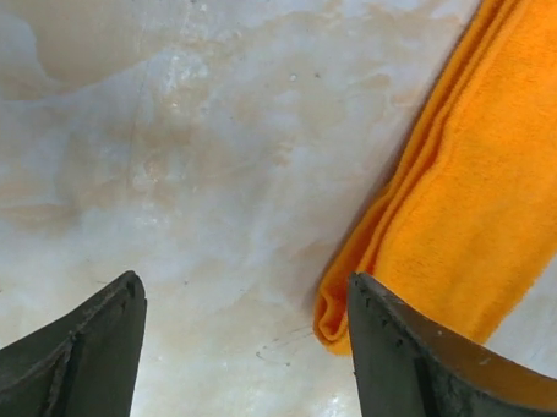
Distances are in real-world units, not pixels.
Euclidean pixel <278, 376>–pixel <163, 191> = 118 millimeters
Euclidean pixel <479, 268>–pixel <492, 75> = 97 millimeters
Euclidean pixel <56, 398>–pixel <296, 378> = 187 millimeters
farther one between pixel <278, 376> and pixel <524, 0> = Pixel <278, 376>
viewer distance to pixel <479, 268> = 263 millimeters
camera range to pixel <296, 378> = 252 millimeters
nearer the camera, pixel <492, 75> or pixel <163, 191> = Pixel <163, 191>
